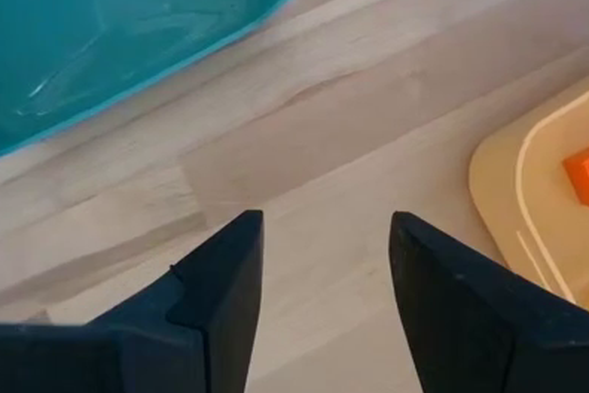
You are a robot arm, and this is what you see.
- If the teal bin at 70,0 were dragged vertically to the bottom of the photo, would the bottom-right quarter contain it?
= no
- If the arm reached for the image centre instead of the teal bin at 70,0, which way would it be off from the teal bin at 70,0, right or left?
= right
